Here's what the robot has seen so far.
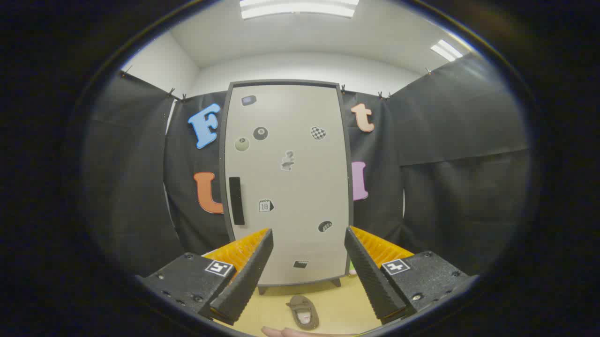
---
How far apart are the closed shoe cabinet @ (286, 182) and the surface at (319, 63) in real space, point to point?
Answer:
approximately 1.637 m
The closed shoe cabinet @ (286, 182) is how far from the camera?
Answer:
approximately 0.421 m
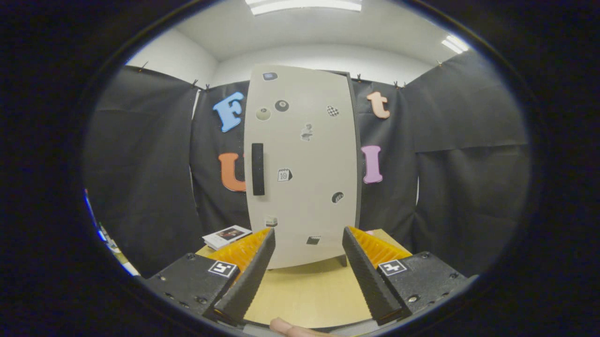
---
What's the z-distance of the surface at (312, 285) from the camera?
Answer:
approximately 0.458 m
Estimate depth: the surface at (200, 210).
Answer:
approximately 0.991 m
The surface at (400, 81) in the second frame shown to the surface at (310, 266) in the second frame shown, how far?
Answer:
approximately 1.812 m
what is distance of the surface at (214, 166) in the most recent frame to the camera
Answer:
approximately 0.989 m
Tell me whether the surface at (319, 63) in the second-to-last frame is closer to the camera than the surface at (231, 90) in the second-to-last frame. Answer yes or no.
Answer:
no
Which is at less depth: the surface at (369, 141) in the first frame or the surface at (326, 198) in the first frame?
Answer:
the surface at (326, 198) in the first frame
